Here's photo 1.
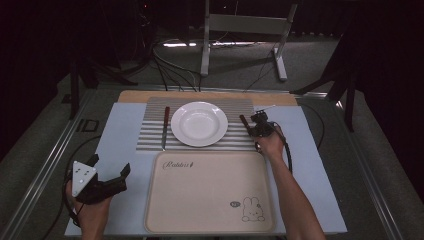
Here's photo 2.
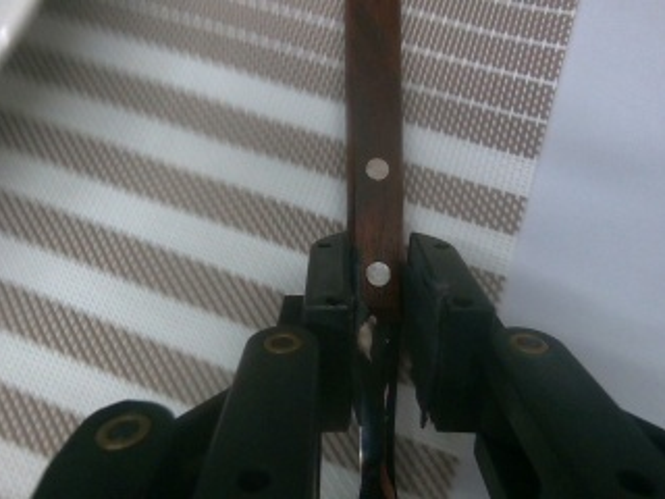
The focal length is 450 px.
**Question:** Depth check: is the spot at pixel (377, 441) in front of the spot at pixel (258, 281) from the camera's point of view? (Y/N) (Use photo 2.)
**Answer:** Y

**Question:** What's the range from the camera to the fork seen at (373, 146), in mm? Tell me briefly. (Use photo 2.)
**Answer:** 98 mm, roughly.

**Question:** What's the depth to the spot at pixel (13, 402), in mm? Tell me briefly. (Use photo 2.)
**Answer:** The depth is 110 mm.

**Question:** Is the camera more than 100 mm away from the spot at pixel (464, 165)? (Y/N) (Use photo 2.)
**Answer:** Y

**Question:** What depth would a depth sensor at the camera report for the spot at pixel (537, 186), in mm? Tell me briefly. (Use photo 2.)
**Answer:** I'd say 121 mm.

